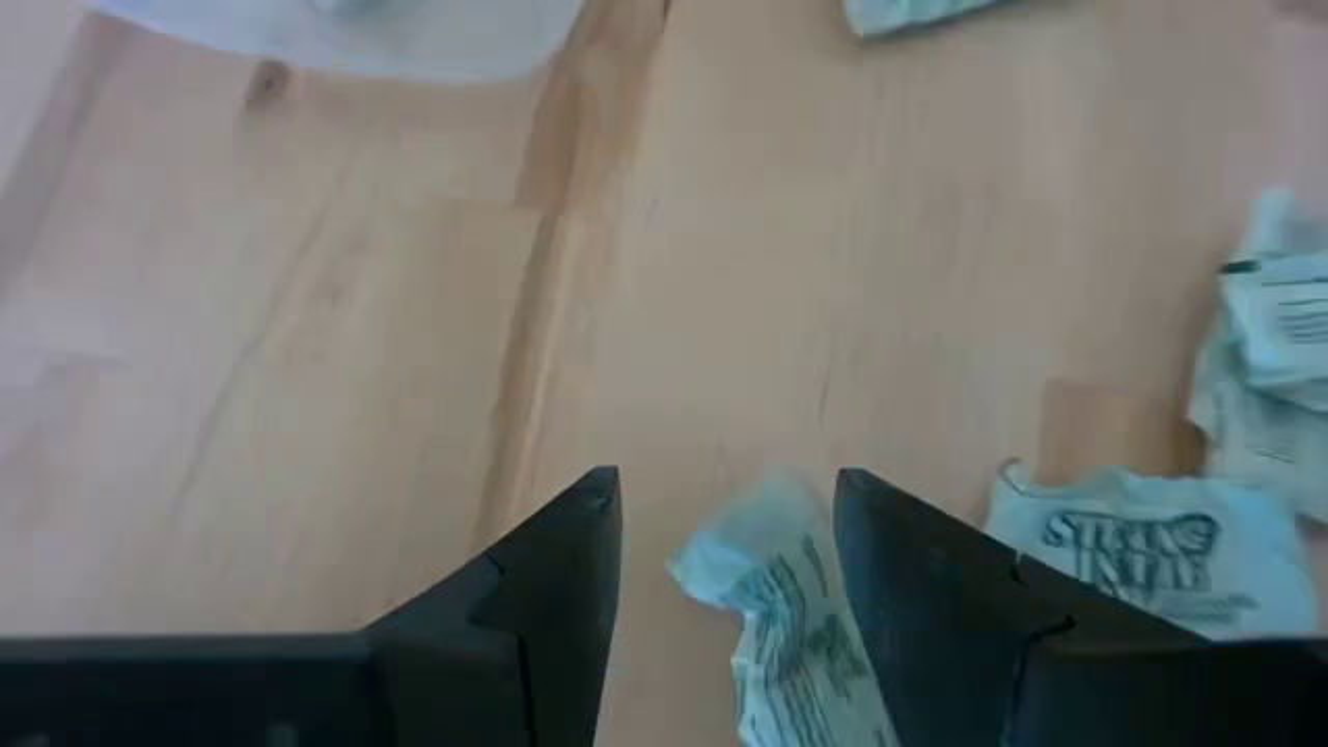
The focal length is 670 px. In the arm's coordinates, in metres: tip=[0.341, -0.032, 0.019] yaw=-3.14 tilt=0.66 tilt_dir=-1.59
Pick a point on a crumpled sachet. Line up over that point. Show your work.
Crumpled sachet: at (779, 602)
Going straight down, the gripper lands at: (724, 507)
Error right in the picture ≈ 0.009 m
Error up in the picture ≈ -0.016 m
Picture right, in the arm's axes = (cos(yaw), sin(yaw)) = (cos(-3.14), sin(-3.14)) = (-1.000, -0.002)
Picture up, in the arm's axes = (-sin(yaw), cos(yaw)) = (0.002, -1.000)
Move = error right × picture right + error up × picture up = 0.009 × (-1.000, -0.002) + (-0.016) × (0.002, -1.000) = (-0.009, 0.016) m
Target = tip + move = (0.341, -0.032) + (-0.009, 0.016) = (0.332, -0.016) m
Length of the move = √((-0.009)² + 0.016²) = 0.018 m
Lined up already (within 0.02 m)? 0.018 < 0.02, so yes
